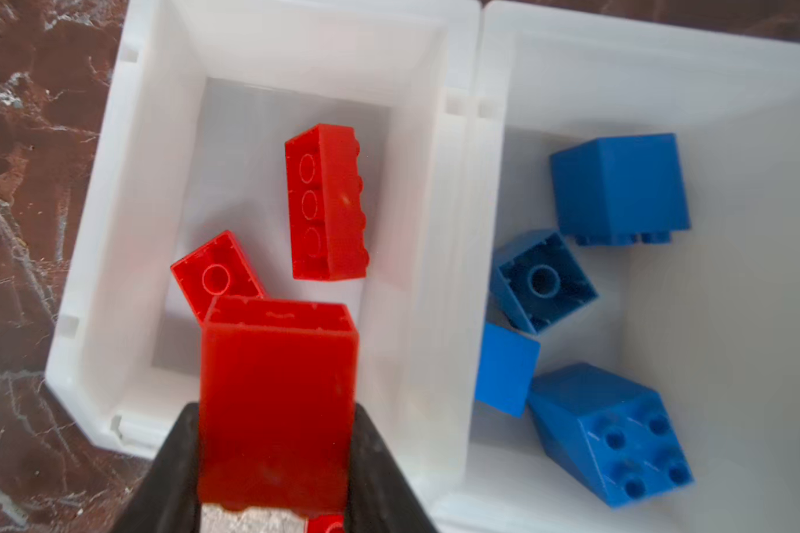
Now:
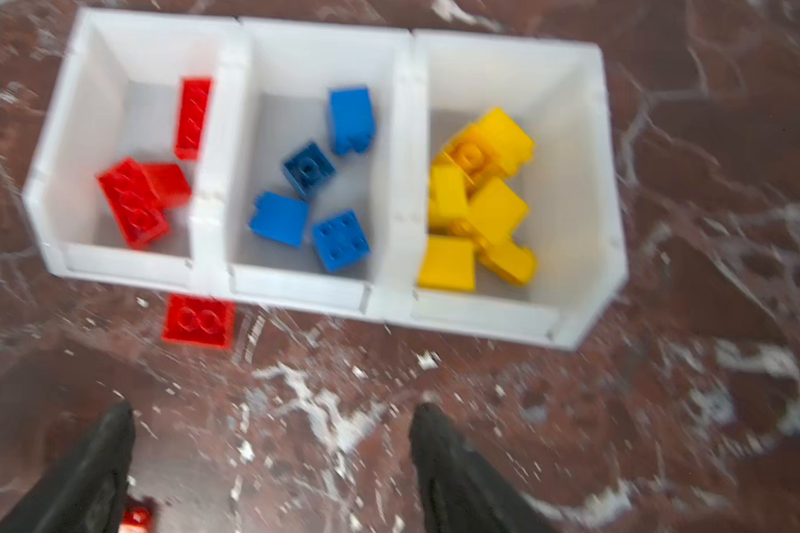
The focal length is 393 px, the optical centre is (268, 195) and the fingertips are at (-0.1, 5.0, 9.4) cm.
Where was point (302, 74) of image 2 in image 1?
[543, 99]
